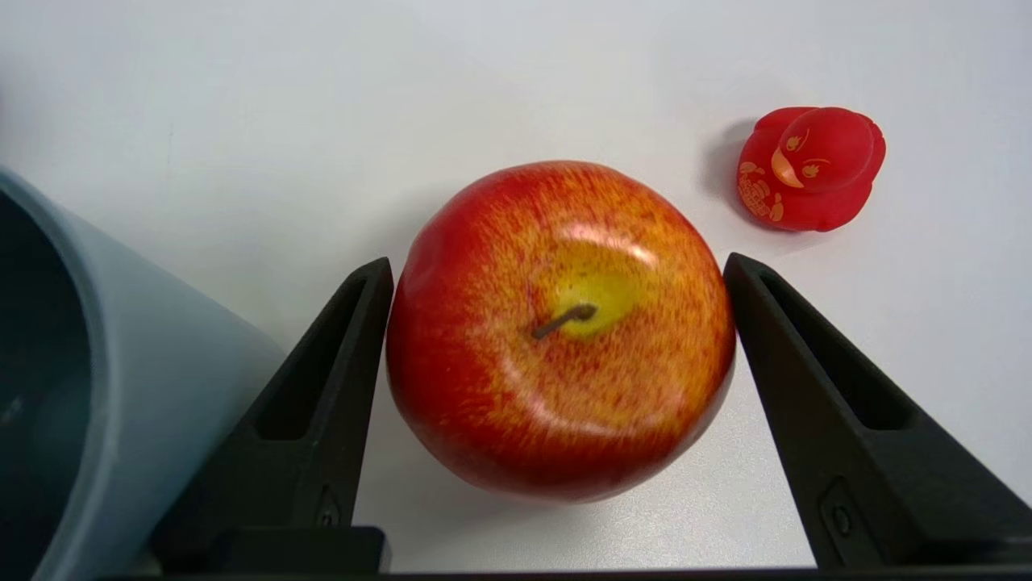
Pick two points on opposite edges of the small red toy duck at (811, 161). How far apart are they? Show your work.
Actual size ≈ 4.1 cm
Opposite edges: (809, 229), (813, 107)
Size in the image = sqrt((813 - 809)^2 + (229 - 107)^2) = 122 px
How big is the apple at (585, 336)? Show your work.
Actual size ≈ 6.5 cm
Opposite edges: (396, 292), (730, 371)
Size in the image = sqrt((730 - 396)^2 + (371 - 292)^2) = 343 px
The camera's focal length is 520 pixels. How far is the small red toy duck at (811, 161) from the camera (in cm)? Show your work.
Depth = focal length * actual size / size in the image = 520 * 4.1 / 122 = 17.5 cm
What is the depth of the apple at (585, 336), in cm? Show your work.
Depth = focal length * actual size / size in the image = 520 * 6.5 / 343 = 9.9 cm
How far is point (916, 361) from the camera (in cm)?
18.8
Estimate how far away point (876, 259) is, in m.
0.198
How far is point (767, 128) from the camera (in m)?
0.185
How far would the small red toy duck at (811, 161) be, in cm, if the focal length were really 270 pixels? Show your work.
Depth = focal length * actual size / size in the image = 270 * 4.1 / 122 = 9.1 cm
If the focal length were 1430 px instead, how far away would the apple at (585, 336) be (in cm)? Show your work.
Depth = focal length * actual size / size in the image = 1430 * 6.5 / 343 = 27.1 cm
